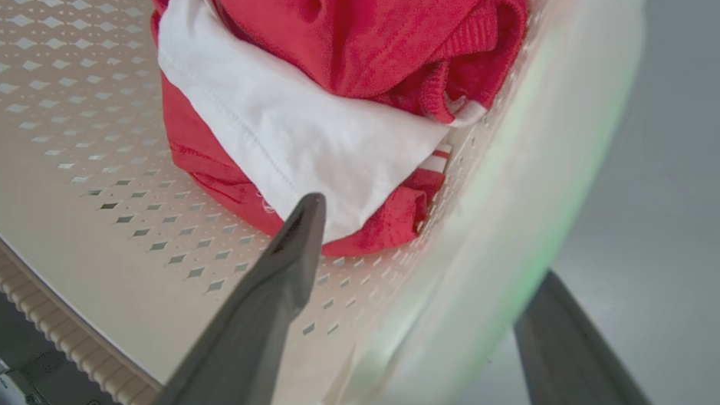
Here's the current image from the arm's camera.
the point at (649, 88) z distance from camera: 17.3 centimeters
the point at (343, 112) z-depth: 17.6 centimeters
closer: the point at (17, 47) or the point at (668, 321): the point at (668, 321)
measured depth of the point at (235, 255): 21.1 centimeters
camera depth of the point at (698, 187): 17.4 centimeters
measured depth of the point at (616, 252): 19.9 centimeters
